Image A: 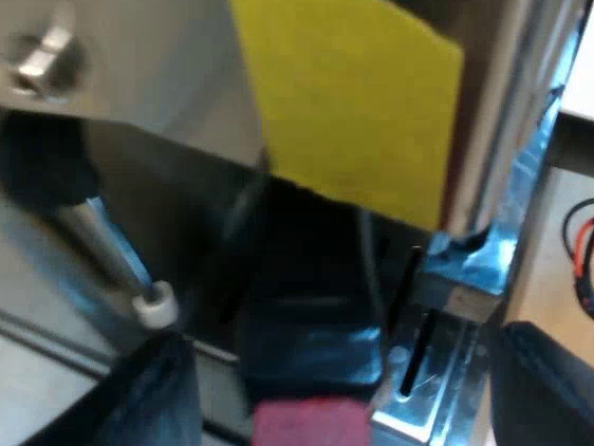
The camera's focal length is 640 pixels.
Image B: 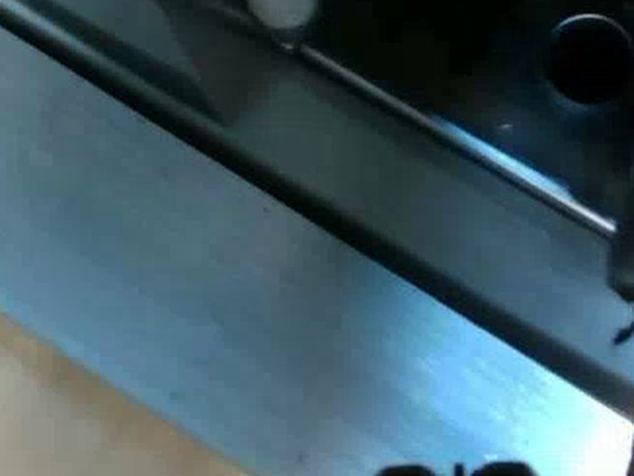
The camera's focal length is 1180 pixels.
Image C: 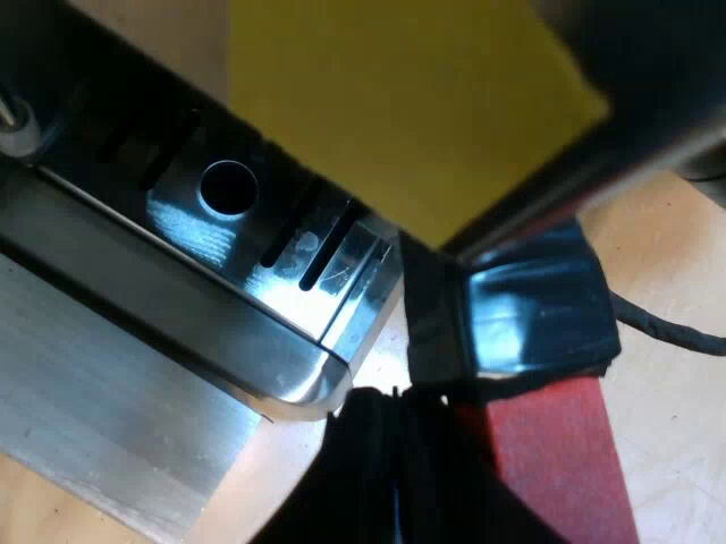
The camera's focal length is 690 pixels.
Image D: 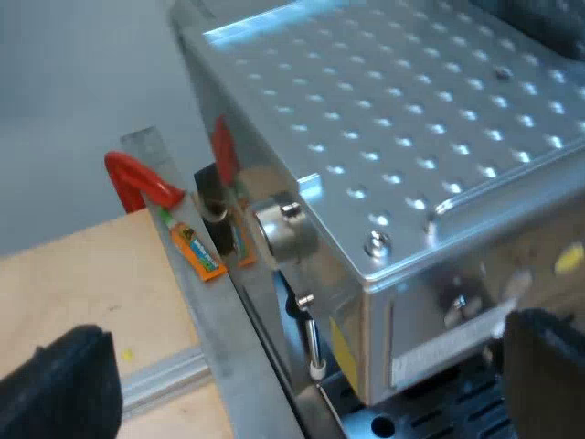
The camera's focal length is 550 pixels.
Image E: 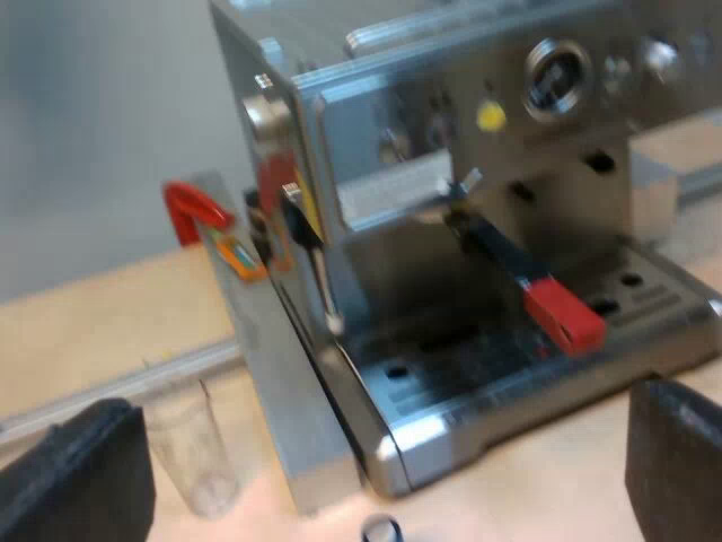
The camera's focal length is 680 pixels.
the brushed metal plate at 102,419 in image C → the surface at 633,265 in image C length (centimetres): 25.2
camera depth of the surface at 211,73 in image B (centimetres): 23.1
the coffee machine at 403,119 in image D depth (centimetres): 26.1
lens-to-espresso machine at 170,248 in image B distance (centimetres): 24.6
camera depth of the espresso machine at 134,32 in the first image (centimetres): 8.4
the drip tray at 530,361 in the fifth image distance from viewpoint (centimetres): 53.0
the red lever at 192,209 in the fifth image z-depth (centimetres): 82.5
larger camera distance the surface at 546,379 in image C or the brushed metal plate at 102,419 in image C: brushed metal plate at 102,419 in image C
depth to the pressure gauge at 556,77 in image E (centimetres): 39.5
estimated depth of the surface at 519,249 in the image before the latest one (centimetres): 23.5
